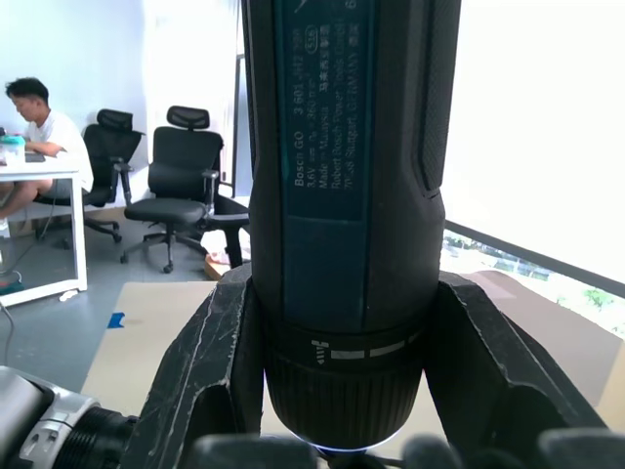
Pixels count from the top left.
Of the two, the spot at 12,401 and the spot at 128,317, the one nearest the camera is the spot at 12,401.
In this photo, of the spot at 577,264 and the spot at 341,419, the one closer to the camera is the spot at 341,419.
Measured point to point, the spot at 128,317 and the spot at 604,336 are 28 inches apart.
The distance between the camera and the spot at 352,340 comes out to 3 inches.
Looking through the camera, the spot at 604,336 is about 24 inches away.
Taking depth into account, the spot at 352,340 and the spot at 577,264 are 36 inches apart.
From the viewpoint of this photo, the spot at 110,447 is 9 inches away.
From the spot at 110,447 to the spot at 341,419 it is 8 inches.
